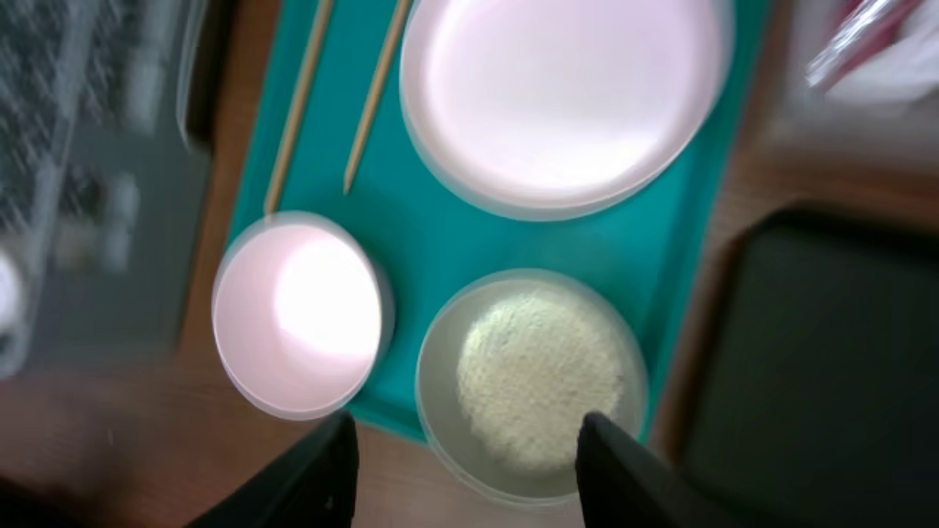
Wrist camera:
What would you say the width of the white bowl at (301, 298) is? I need it in centimetres.
11.4 cm
